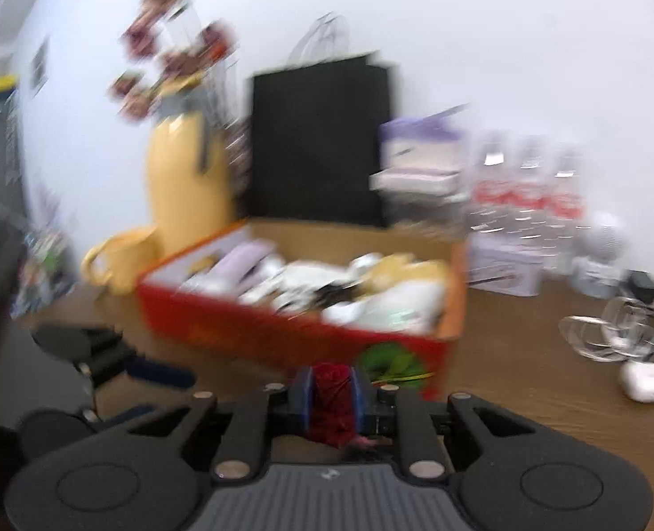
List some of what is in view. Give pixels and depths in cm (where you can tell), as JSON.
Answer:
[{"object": "yellow mug", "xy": [122, 259], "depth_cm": 43.1}, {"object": "white earbud case", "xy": [646, 381]}, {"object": "dark red fabric flower", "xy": [331, 397], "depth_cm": 11.4}, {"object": "yellow vase", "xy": [188, 179], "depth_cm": 44.3}]

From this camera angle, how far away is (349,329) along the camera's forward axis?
22.6cm

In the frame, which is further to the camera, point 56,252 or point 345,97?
point 56,252

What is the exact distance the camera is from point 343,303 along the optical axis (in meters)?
0.383

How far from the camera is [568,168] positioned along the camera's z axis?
15.54 inches

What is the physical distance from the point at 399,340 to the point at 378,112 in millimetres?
351

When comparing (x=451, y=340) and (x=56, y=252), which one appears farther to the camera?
(x=56, y=252)

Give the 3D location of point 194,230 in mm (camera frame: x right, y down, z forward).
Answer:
(-200, -55, 472)

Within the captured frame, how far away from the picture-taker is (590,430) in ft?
0.592

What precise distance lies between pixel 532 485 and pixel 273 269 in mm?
416

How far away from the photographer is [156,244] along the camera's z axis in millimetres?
476

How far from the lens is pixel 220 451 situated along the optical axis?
5.8 cm

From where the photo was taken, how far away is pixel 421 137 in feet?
1.297

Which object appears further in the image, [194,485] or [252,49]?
[252,49]

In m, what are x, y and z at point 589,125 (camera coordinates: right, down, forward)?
(0.410, -0.233, 0.365)

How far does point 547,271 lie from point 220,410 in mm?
546

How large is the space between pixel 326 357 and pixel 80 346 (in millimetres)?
175

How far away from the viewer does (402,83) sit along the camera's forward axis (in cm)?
49.1
